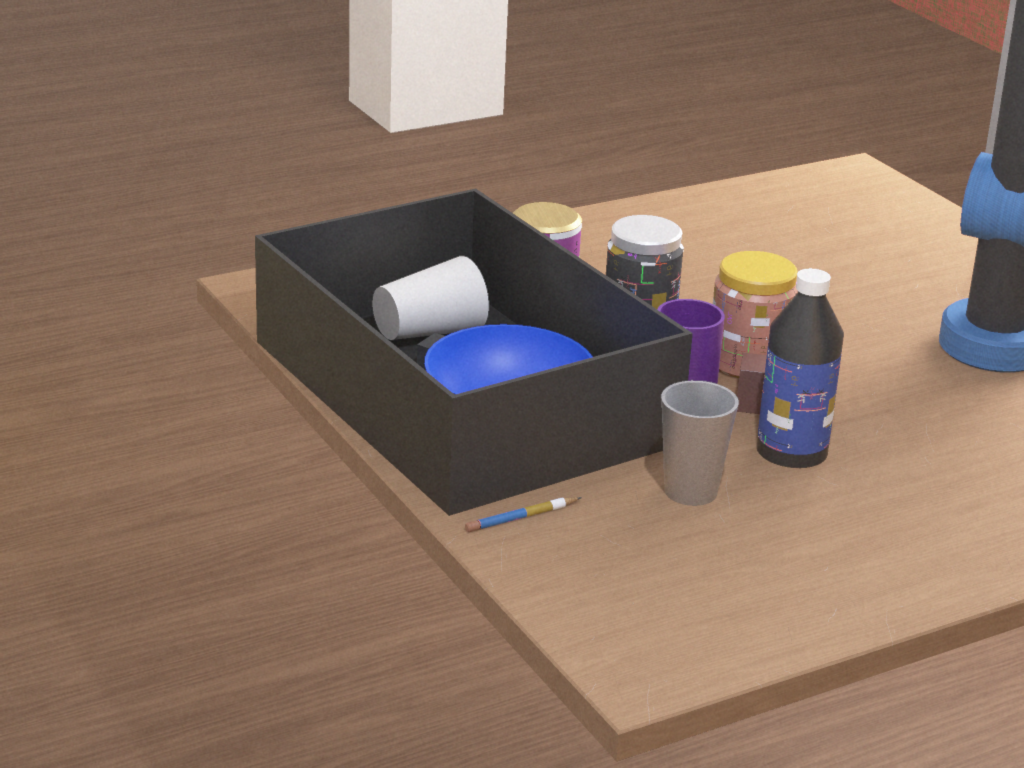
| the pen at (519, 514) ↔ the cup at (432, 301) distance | 1.1 ft. |
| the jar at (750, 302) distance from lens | 6.6 ft. |
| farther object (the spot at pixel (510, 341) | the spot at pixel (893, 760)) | The spot at pixel (893, 760). |
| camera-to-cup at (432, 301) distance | 6.7 ft. |
